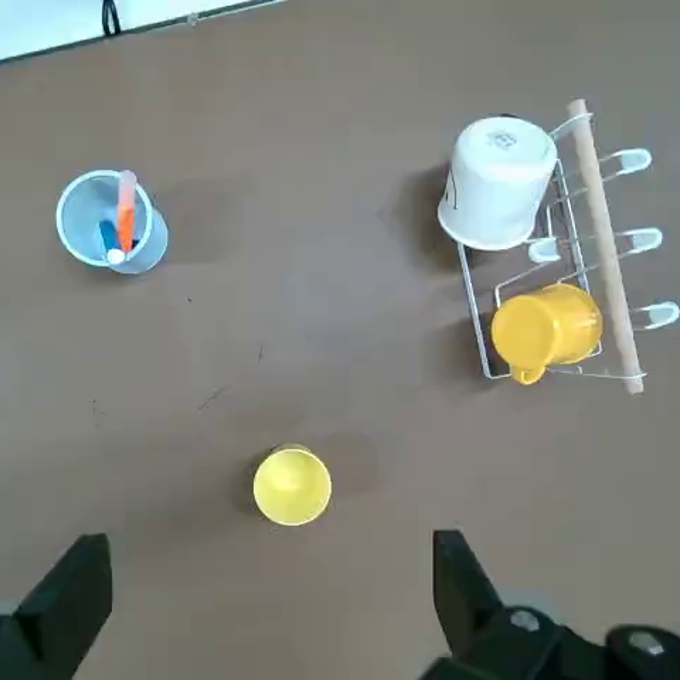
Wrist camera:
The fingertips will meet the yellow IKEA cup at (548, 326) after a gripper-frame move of 0.210 m right, 0.033 m up and 0.309 m forward.
